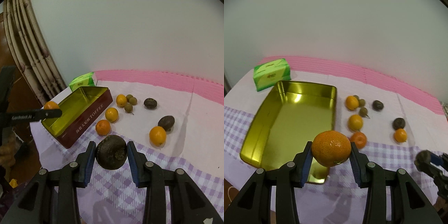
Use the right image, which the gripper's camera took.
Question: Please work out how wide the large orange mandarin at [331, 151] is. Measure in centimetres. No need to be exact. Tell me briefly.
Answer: Around 4cm, I'd say.

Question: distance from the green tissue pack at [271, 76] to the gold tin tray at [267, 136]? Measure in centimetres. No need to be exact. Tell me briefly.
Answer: Just about 19cm.

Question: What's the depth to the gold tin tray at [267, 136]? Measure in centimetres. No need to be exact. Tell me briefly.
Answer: I'd estimate 22cm.

